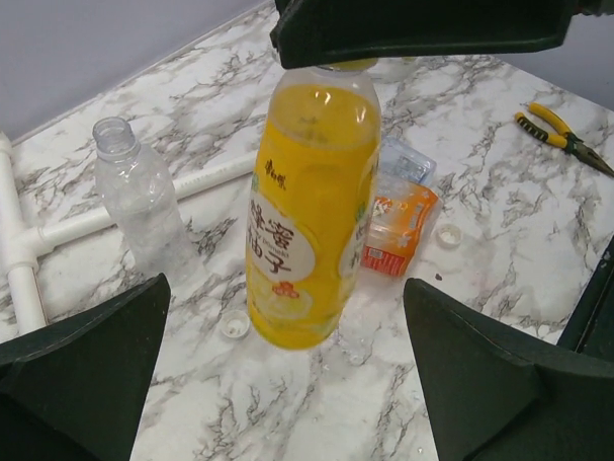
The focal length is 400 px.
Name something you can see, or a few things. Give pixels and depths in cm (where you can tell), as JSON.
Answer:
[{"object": "squat orange bottle", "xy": [400, 227], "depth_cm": 41.7}, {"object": "crumpled clear bottle", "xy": [407, 161]}, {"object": "small clear bottle", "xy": [144, 207]}]

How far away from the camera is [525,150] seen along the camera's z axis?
1.930 ft

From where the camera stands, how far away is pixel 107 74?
633 millimetres

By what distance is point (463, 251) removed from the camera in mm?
489

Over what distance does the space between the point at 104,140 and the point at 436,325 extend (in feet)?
0.897

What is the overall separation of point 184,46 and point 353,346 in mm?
597

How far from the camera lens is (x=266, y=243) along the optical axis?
203 millimetres

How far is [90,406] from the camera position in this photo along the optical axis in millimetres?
94

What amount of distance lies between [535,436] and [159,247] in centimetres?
35.6

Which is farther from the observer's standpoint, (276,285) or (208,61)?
(208,61)

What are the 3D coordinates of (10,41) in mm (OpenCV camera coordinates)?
(-380, -243, 504)

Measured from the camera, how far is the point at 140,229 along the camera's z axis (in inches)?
13.47

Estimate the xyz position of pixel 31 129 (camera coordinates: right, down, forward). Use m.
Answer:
(-0.408, -0.150, 0.580)

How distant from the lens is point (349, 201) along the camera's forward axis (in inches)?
7.06

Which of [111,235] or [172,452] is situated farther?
[111,235]

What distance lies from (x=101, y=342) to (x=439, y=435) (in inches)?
3.77

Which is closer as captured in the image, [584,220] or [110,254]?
[110,254]

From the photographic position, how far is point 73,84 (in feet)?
1.958
